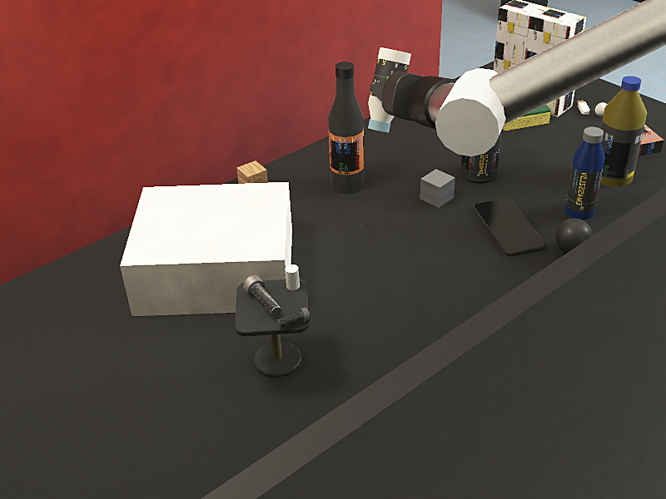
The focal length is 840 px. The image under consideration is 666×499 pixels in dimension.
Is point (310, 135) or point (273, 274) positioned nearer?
point (273, 274)

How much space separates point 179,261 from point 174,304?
7.9cm

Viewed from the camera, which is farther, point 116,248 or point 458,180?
point 458,180

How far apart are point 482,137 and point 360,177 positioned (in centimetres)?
61.3

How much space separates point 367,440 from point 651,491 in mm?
659

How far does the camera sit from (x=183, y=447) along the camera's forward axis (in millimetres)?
1045

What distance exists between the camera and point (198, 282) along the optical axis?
1205 mm

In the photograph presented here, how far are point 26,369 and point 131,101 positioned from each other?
0.650 metres

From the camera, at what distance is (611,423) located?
0.800 m

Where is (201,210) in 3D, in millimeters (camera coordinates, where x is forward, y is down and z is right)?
(1286, -59, -201)

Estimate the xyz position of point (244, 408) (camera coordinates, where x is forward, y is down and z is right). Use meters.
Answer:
(1.092, 0.207, -0.115)

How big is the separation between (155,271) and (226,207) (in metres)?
0.163

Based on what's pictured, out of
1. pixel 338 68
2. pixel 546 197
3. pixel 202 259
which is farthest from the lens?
pixel 546 197

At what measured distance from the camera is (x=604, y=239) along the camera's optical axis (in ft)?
2.060

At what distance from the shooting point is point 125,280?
120.1 cm

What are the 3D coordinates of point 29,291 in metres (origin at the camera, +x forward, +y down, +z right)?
(1.297, 0.065, -0.468)

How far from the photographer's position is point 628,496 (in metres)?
0.962

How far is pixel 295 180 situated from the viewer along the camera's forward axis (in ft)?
4.998

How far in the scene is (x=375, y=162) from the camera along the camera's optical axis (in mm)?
1565

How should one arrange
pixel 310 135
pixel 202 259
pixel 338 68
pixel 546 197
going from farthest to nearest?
pixel 310 135 → pixel 546 197 → pixel 338 68 → pixel 202 259

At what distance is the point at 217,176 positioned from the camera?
1.859m

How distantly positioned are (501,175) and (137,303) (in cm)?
68.9
